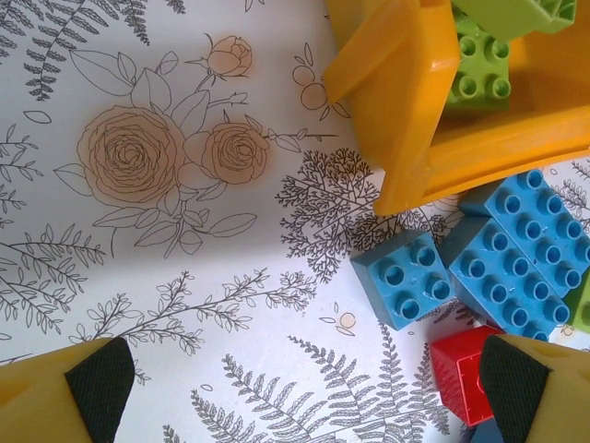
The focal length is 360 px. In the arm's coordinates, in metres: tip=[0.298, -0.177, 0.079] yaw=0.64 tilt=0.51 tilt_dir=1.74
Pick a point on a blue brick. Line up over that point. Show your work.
Blue brick: at (402, 274)
Spot straight below the gripper: (267, 301)
Gap right in the image: about 0.052 m
Gap up in the image: about 0.011 m
Image right, in the arm's axes = (cos(yaw), sin(yaw)) = (cos(0.64), sin(0.64)) = (0.802, 0.597)
Image up, in the arm's axes = (-sin(yaw), cos(yaw)) = (-0.597, 0.802)
Move = gap right * image right + gap up * image up = 0.052 * (0.802, 0.597) + 0.011 * (-0.597, 0.802) = (0.035, 0.040) m
Goal = tip + move = (0.298, -0.177) + (0.035, 0.040) = (0.333, -0.137) m
Length of the move = sqrt(0.035^2 + 0.040^2) = 0.053 m
Lined up before the move (within 0.02 m)? 0.053 >= 0.02, so no
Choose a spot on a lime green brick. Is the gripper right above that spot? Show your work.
Lime green brick: at (509, 18)
Spot straight below the gripper: (267, 301)
Gap right in the image: about 0.075 m
Gap up in the image: about 0.101 m
Image right, in the arm's axes = (cos(yaw), sin(yaw)) = (cos(0.64), sin(0.64)) = (0.802, 0.597)
Image up, in the arm's axes = (-sin(yaw), cos(yaw)) = (-0.597, 0.802)
Move = gap right * image right + gap up * image up = 0.075 * (0.802, 0.597) + 0.101 * (-0.597, 0.802) = (0.000, 0.126) m
Goal = tip + move = (0.298, -0.177) + (0.000, 0.126) = (0.298, -0.051) m
Length of the move = sqrt(0.000^2 + 0.126^2) = 0.126 m
Lined up (within 0.02 m)? 0.126 >= 0.02, so no
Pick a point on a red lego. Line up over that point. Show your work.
Red lego: at (455, 354)
Spot straight below the gripper: (267, 301)
Gap right in the image: about 0.080 m
Gap up in the image: about -0.026 m
Image right, in the arm's axes = (cos(yaw), sin(yaw)) = (cos(0.64), sin(0.64)) = (0.802, 0.597)
Image up, in the arm's axes = (-sin(yaw), cos(yaw)) = (-0.597, 0.802)
Move = gap right * image right + gap up * image up = 0.080 * (0.802, 0.597) + (-0.026) * (-0.597, 0.802) = (0.080, 0.027) m
Goal = tip + move = (0.298, -0.177) + (0.080, 0.027) = (0.378, -0.150) m
Length of the move = sqrt(0.080^2 + 0.027^2) = 0.084 m
Lined up before the move (within 0.02 m)? 0.084 >= 0.02, so no
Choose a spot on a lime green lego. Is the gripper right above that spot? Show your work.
Lime green lego: at (480, 89)
Spot straight below the gripper: (267, 301)
Gap right in the image: about 0.088 m
Gap up in the image: about 0.089 m
Image right, in the arm's axes = (cos(yaw), sin(yaw)) = (cos(0.64), sin(0.64)) = (0.802, 0.597)
Image up, in the arm's axes = (-sin(yaw), cos(yaw)) = (-0.597, 0.802)
Move = gap right * image right + gap up * image up = 0.088 * (0.802, 0.597) + 0.089 * (-0.597, 0.802) = (0.017, 0.124) m
Goal = tip + move = (0.298, -0.177) + (0.017, 0.124) = (0.315, -0.053) m
Length of the move = sqrt(0.017^2 + 0.124^2) = 0.125 m
Lined up (within 0.02 m)? 0.125 >= 0.02, so no
